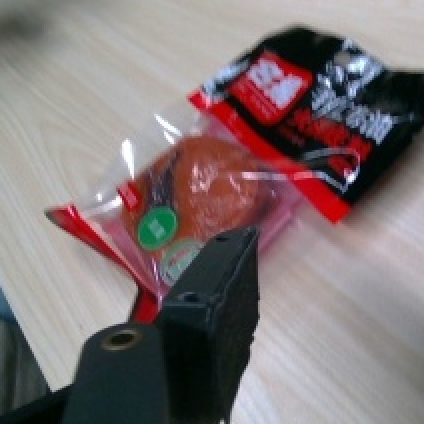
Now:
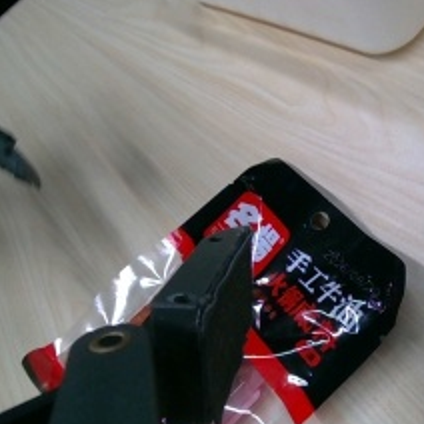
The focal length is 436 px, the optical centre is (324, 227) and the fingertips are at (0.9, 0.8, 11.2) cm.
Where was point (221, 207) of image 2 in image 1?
[238, 72]
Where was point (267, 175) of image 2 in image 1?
[285, 40]
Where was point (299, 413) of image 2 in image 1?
[334, 211]
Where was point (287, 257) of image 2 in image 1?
[311, 94]
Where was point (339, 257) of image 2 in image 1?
[363, 85]
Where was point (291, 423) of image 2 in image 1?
[325, 223]
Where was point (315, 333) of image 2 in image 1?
[345, 148]
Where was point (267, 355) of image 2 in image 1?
[300, 167]
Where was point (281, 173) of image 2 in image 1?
[299, 36]
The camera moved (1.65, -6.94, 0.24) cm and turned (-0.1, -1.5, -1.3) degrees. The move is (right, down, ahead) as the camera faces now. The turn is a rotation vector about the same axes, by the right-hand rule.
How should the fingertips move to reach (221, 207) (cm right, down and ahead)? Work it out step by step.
Match in image 1: (238, 72)
Lens distortion: small
Without the rotation = (238, 72) rotated by (0.1, 1.5, 1.3) degrees = (253, 70)
Parallax in y = 70 − 207 = -137 px
Pixels from centre = 70 − 227 = -157 px
Depth = (focal length × move down − pixels from centre × move ahead) / parallax = (436 × (-6.94) − (-157) × 0.24) / (-137) = (-3025.84 − (-37.68)) / (-137) = -2988.16 / (-137) = 21.8 cm
Right of the camera = (x − centre x) × depth / focal length = (221 − 324) × 21.8 / 436 = -5.2 cm
Down from the camera = (y − centre y) × depth / focal length = (207 − 227) × 21.8 / 436 = -1.0 cm
From the fingertips = (right, down, depth) − fingertips = (-5.2, -1.0, 21.8) − (0.9, 0.8, 11.2) = (-6.1, -1.8, 10.6) cm
Between the fingers? no
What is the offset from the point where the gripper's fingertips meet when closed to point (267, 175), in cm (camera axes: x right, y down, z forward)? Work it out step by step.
Match in image 1: (285, 40)
Lens distortion: small
Without the rotation = (285, 40) rotated by (0.1, 1.5, 1.3) degrees = (301, 39)
Parallax in y = 39 − 175 = -136 px
Pixels from centre = 39 − 227 = -188 px
Depth = (focal length × move down − pixels from centre × move ahead) / parallax = (436 × (-6.94) − (-188) × 0.24) / (-136) = (-3025.84 − (-45.12)) / (-136) = -2980.72 / (-136) = 21.9 cm
Right of the camera = (x − centre x) × depth / focal length = (267 − 324) × 21.9 / 436 = -2.9 cm
Down from the camera = (y − centre y) × depth / focal length = (175 − 227) × 21.9 / 436 = -2.6 cm
From the fingertips = (right, down, depth) − fingertips = (-2.9, -2.6, 21.9) − (0.9, 0.8, 11.2) = (-3.8, -3.4, 10.7) cm
Between the fingers? no
